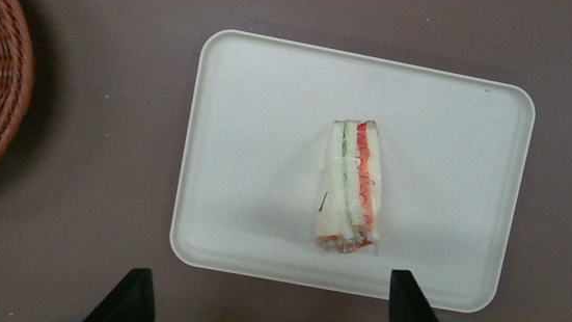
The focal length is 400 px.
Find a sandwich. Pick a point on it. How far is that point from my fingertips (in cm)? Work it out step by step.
Where the fingertips would meet: at (275, 274), depth ≈ 16.3 cm
Sandwich: at (351, 187), depth ≈ 43.3 cm
Forward = object depth - fingertip depth = 43.3 - 16.3 = 27.0 cm
Right of the fingertips ≈ 6.2 cm
Down from the fingertips ≈ -0.8 cm
Distance = √(forward² + right² + down²) = √(27.0² + 6.2² + (-0.8)²) = 27.7 cm
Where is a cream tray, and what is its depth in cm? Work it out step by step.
Location: (251, 99)
Edge pixels: (184, 143), (515, 205)
Size in pixels = √((515 - 184)² + (205 - 143)²) = 337 px
Physical size ≈ 38.4 cm
Distance = focal length × physical size / size in pixels = 400 × 38.4 / 337 = 45.6 cm
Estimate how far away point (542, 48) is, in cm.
45.4
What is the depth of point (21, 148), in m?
0.447
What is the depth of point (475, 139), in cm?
45.7
